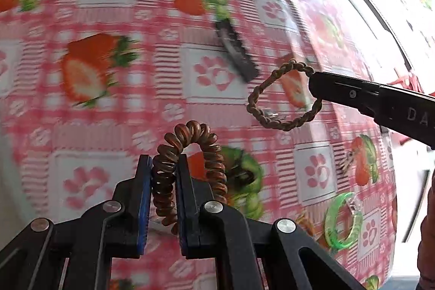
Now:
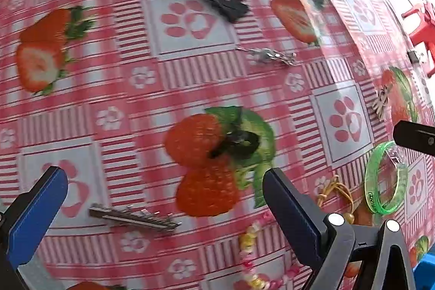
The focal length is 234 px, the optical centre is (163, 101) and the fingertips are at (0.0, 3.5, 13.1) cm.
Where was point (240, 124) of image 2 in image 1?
[240, 162]
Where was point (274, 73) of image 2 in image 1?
[270, 127]
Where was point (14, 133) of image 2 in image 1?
[50, 134]
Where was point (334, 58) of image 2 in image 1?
[316, 122]
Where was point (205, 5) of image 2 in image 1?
[228, 64]
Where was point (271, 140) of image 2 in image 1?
[260, 177]
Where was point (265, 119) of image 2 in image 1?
[258, 161]
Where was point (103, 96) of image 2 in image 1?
[139, 121]
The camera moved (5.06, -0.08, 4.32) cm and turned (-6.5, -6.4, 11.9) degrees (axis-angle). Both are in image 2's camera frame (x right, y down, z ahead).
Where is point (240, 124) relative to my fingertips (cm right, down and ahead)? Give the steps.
Same point in image 1: (240, 162)
Lens distortion: too large to triangulate
Depth by eye ≈ 17.1 cm
Right of the camera ≈ 5.8 cm
Down from the camera ≈ 1.8 cm
Offset = (right, down, depth) - fingertips = (5.8, 1.8, 17.1) - (0.0, 3.5, 13.1) = (5.8, -1.7, 4.0) cm
Would closing now pinch that exact spot? no
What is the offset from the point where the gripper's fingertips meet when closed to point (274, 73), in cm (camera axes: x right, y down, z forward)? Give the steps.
Same point in image 1: (270, 127)
Lens distortion: large, but it mostly cancels out here
Corrected for the turn = (270, 127) rotated by (6.5, 6.4, -11.9) degrees = (304, 75)
Shift in x = 304 - 274 = 30 px
Pixels from centre = 304 - 163 = 141 px
Depth = (focal length × move right - pixels from centre × move ahead) / shift = (234 × 5.06 - 141 × 4.32) / 30 = (1184.04 - 609.12) / 30 = 574.92 / 30 = 19.2 cm
Right of the camera ≈ 9.9 cm
Down from the camera ≈ -2.4 cm
Offset = (right, down, depth) - fingertips = (9.9, -2.4, 19.2) - (0.0, 3.5, 13.1) = (9.9, -5.9, 6.1) cm
Would closing now pinch that exact spot? no
